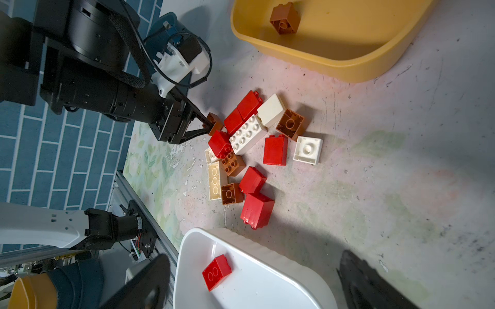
How far to the left or right of where the gripper is pointing is the brown lego near <284, 19> in mm? Number only. Count right as positive.
=> +49
Sideways, where's the red lego near <217, 271> compared to the fingertips in mm? Number only. Count right as positive.
=> -55
what's the forward distance to the red lego near <217, 271> from the fingertips along the gripper's axis
I need it in mm. Number only.
=> 121
